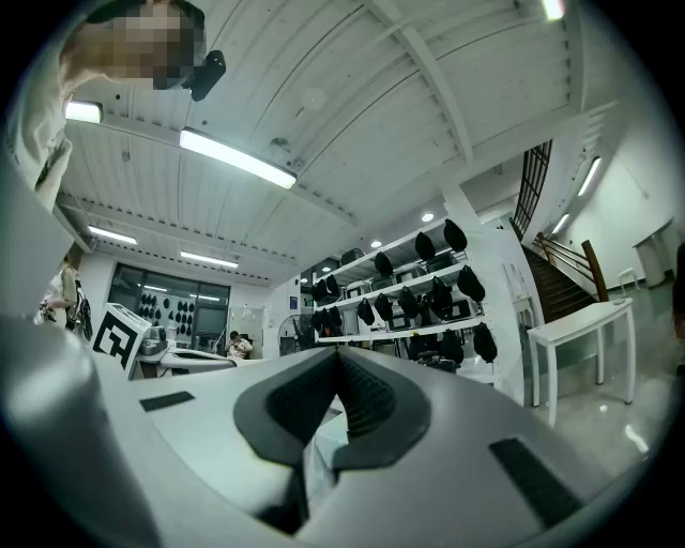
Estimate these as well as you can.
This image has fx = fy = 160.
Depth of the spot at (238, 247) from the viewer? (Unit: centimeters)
305.3 centimeters
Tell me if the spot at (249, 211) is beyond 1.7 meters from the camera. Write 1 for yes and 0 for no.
1
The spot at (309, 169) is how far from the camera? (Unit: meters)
1.748 meters
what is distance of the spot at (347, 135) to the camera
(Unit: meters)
1.389 meters
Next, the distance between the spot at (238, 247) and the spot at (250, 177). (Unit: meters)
1.830 meters
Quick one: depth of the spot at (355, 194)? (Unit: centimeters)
219.6 centimeters
